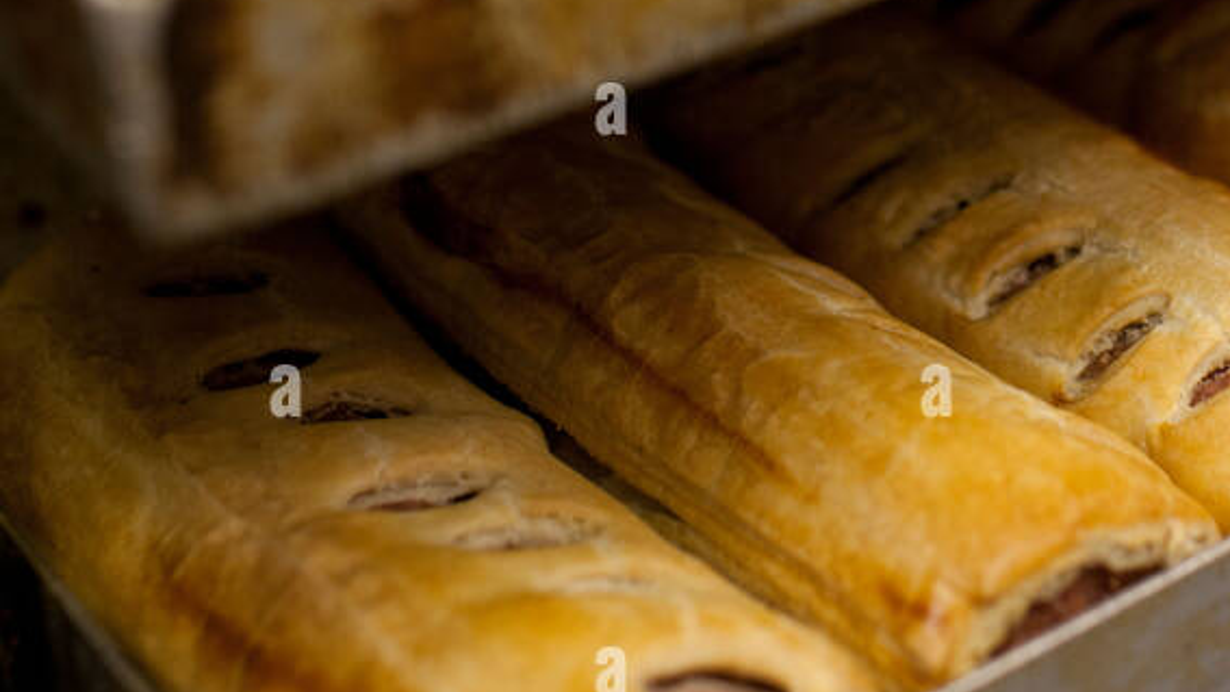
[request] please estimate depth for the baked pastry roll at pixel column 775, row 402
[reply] It's 51.6cm away.
